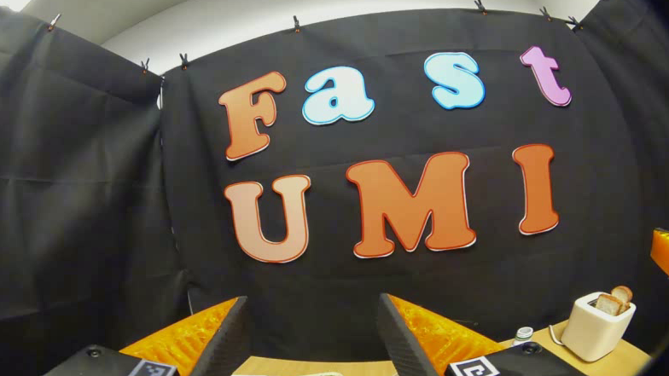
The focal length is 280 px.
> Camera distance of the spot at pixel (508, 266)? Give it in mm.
674 millimeters
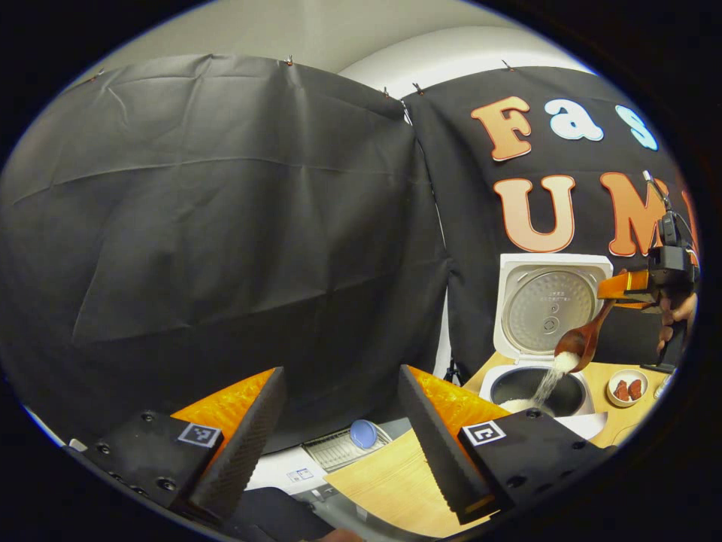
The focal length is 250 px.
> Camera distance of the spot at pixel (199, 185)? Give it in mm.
389 millimeters
